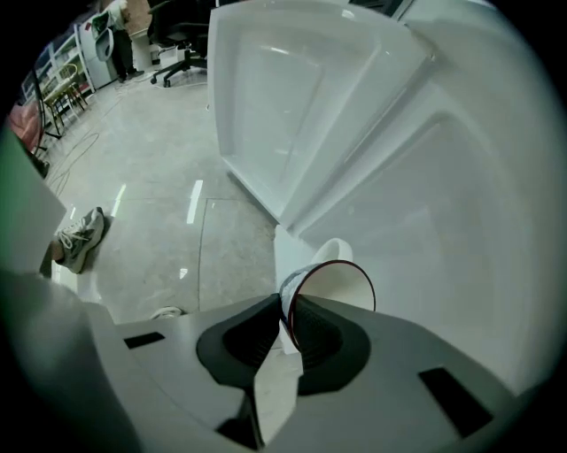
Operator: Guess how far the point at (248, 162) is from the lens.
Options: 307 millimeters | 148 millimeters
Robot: 307 millimeters
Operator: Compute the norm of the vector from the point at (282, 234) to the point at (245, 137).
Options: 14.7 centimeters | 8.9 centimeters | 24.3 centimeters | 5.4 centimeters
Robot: 24.3 centimeters
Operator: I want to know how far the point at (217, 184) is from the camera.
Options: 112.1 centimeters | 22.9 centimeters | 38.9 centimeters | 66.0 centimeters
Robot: 38.9 centimeters
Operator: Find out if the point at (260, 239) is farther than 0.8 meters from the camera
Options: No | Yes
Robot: No
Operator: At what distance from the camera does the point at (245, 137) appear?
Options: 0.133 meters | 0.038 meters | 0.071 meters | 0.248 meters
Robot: 0.248 meters
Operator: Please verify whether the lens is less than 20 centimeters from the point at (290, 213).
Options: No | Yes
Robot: No
